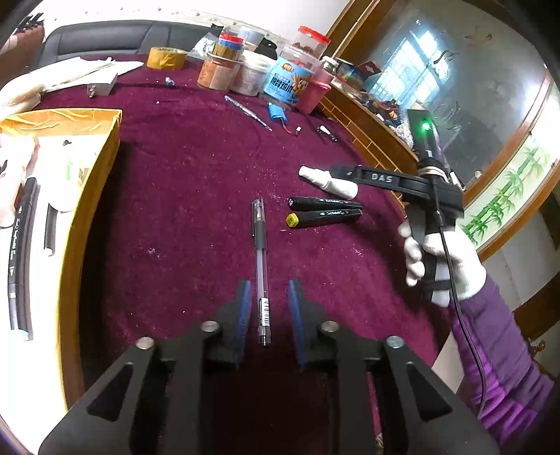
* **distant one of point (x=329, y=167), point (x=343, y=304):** Point (x=329, y=167).
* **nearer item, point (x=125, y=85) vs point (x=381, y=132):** Point (x=125, y=85).
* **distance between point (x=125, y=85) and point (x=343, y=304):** 19.5 inches.
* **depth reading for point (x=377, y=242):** 12.1 inches.
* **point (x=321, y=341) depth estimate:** 2.9 inches.
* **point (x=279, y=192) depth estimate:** 10.3 inches.
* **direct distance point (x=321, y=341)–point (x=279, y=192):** 8.3 inches.
